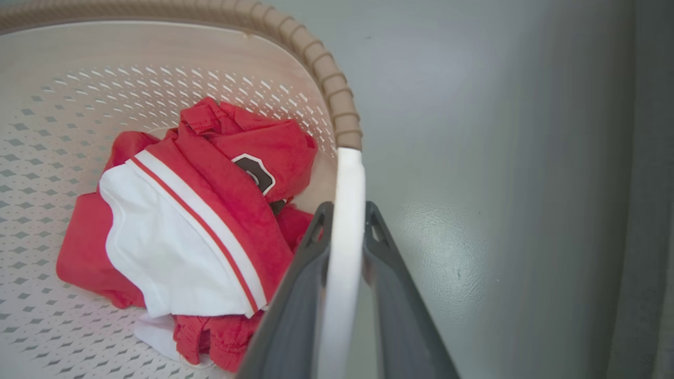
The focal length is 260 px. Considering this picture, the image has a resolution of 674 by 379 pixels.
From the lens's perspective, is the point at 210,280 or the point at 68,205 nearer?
the point at 210,280

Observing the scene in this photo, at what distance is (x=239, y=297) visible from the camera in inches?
6.39

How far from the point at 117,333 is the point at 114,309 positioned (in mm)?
24

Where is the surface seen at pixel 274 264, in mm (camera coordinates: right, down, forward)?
(-42, 50, 172)

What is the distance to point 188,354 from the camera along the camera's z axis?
0.17 m

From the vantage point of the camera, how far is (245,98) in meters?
0.18

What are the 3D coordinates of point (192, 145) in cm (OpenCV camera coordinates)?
(-10.0, -3.0, 17.7)

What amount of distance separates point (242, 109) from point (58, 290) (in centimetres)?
20.8

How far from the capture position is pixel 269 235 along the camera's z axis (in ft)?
0.57

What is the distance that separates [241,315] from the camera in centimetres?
17.2

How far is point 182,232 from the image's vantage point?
16.2cm

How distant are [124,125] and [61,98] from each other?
4.5 cm

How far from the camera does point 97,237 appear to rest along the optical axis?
7.43 inches

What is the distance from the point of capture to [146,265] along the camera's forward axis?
0.17 m

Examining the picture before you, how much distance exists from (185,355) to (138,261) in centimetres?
7.1

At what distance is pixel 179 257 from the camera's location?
162 millimetres

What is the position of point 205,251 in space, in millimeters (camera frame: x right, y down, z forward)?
(-82, 39, 161)

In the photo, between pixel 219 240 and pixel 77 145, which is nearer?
pixel 219 240

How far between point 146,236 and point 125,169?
0.160ft

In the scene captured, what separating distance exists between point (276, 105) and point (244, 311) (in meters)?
0.14
